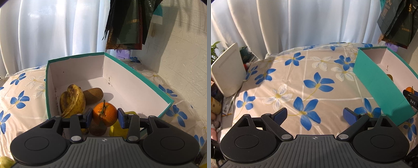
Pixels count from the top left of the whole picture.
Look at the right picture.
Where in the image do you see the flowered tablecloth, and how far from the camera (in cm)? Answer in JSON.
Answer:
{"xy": [301, 80], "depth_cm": 36.4}

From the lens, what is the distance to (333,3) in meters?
0.378

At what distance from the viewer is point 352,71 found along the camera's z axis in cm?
38.5

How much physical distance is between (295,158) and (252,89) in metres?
0.393

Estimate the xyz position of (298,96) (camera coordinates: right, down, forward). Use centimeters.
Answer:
(-5.3, 3.6, 32.0)

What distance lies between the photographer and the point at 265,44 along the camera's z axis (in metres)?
0.454

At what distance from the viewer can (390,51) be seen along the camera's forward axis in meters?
0.336

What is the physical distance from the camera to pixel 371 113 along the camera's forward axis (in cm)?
26.1

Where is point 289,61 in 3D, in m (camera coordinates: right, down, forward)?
(-0.123, -0.113, 0.445)

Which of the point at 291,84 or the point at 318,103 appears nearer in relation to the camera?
the point at 318,103

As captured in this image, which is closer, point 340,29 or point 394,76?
point 394,76

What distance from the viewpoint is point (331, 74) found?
0.377 metres

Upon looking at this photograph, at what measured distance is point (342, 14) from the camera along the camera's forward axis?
0.432 metres

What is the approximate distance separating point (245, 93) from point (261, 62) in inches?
8.05

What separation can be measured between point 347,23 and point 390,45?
28.9 centimetres

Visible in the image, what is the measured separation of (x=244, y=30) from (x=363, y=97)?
632 mm

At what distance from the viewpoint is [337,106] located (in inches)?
11.37

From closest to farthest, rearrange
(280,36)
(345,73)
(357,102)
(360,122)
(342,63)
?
(360,122), (357,102), (345,73), (342,63), (280,36)
